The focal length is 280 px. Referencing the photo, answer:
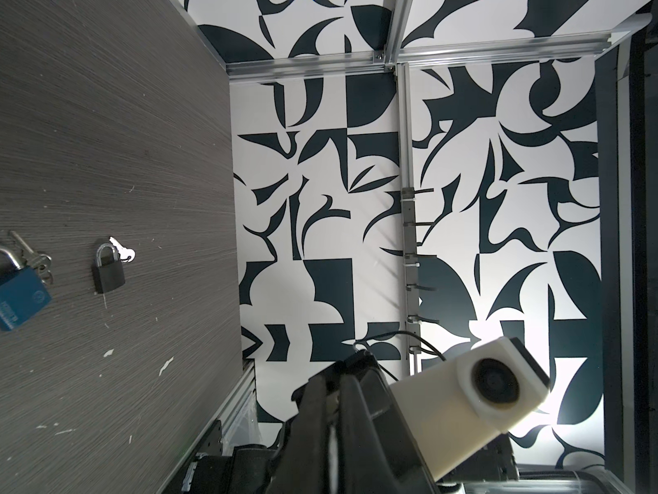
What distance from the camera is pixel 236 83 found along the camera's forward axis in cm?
74.1

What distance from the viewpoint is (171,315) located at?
441mm

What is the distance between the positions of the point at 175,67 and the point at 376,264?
584mm

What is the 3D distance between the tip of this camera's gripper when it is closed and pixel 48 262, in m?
0.314

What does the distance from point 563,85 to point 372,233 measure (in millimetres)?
590

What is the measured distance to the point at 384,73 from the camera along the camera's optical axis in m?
0.712

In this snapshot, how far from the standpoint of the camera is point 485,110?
2.290ft

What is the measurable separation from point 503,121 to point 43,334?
0.917m

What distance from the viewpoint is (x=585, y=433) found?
0.722 metres

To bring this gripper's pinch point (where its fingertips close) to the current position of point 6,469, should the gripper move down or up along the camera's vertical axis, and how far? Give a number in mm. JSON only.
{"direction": "down", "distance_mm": 122}

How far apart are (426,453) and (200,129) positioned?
0.588 m

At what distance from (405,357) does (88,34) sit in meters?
0.826

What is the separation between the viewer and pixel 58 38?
272 mm

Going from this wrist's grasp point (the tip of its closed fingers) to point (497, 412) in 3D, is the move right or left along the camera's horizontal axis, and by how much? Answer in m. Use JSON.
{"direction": "right", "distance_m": 0.082}

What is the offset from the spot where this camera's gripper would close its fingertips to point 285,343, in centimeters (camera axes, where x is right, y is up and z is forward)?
(-11.9, -20.1, 68.1)

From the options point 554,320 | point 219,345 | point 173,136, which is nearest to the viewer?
point 173,136

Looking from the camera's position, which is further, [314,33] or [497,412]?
[314,33]

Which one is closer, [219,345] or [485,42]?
[219,345]

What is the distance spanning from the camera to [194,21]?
0.551 meters

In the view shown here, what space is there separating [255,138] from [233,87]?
0.145 m

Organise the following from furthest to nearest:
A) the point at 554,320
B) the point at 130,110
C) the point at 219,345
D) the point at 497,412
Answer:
1. the point at 554,320
2. the point at 219,345
3. the point at 130,110
4. the point at 497,412

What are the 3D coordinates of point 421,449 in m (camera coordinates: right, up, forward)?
(0.054, -0.111, 0.166)

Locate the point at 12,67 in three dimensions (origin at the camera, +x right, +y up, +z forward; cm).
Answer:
(-27.6, 14.5, 23.4)

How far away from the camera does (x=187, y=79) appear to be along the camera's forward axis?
1.623ft

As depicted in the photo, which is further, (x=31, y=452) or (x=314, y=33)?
(x=314, y=33)

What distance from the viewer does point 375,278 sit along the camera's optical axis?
0.746 meters

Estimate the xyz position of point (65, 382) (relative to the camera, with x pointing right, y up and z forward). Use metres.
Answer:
(-0.261, -0.125, 0.278)
